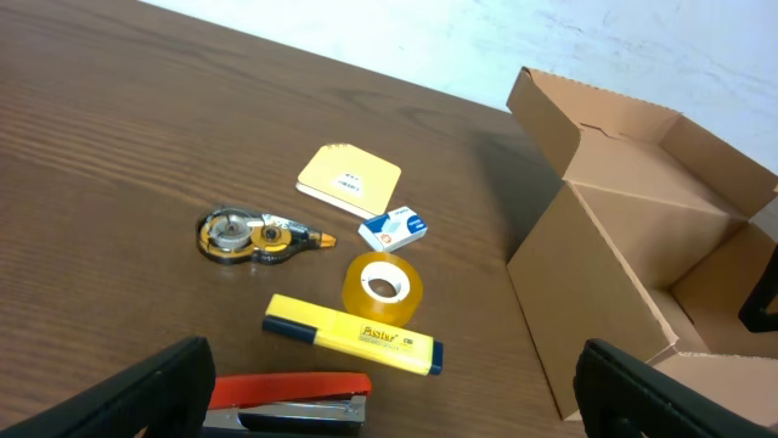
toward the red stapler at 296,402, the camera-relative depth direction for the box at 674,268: closer
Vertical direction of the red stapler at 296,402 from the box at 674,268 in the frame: down
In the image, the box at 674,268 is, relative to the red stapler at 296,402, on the right.
